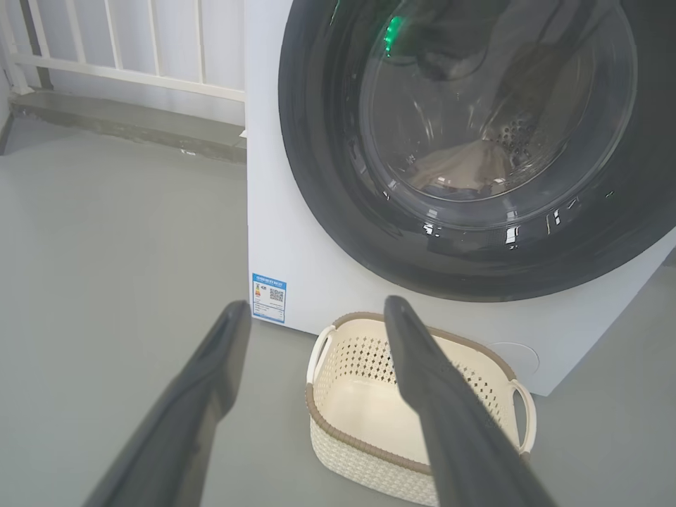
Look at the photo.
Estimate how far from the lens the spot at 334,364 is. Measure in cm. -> 55.5 centimeters.
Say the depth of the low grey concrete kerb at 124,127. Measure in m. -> 1.192 meters.
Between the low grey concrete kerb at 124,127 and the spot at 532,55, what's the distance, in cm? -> 131.0 centimeters.
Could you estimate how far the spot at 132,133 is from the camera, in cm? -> 120.0 centimeters.
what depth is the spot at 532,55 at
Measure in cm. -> 35.7 centimeters.
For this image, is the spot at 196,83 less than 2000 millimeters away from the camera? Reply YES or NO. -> YES.
